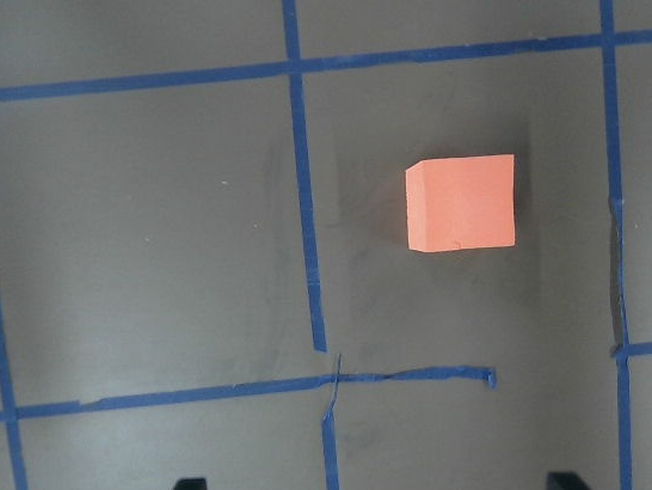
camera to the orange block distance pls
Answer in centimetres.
Somewhere near 36 centimeters.
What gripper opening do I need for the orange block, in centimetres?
Looks like 7 centimeters.
